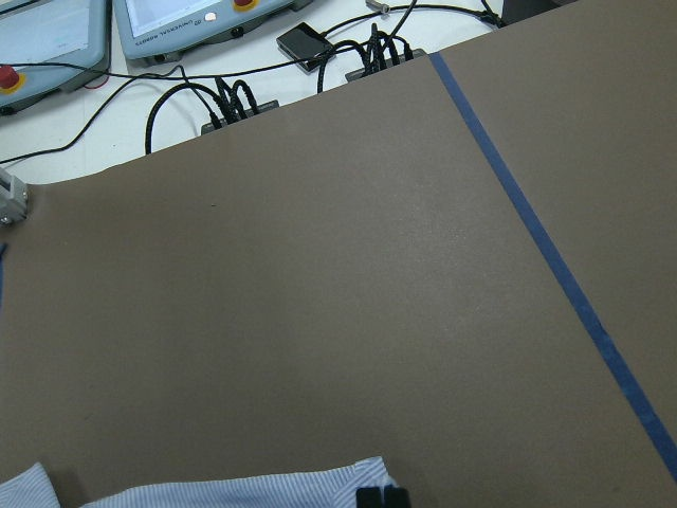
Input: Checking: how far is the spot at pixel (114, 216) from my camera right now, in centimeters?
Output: 40.2 cm.
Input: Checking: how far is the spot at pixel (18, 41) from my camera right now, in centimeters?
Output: 69.2 cm.
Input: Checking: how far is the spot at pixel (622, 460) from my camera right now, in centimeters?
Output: 25.6 cm.
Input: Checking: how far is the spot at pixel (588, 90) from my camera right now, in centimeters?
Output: 37.8 cm.
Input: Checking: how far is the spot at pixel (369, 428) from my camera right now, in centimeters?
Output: 28.7 cm.
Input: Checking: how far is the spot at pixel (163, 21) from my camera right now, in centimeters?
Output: 65.0 cm.
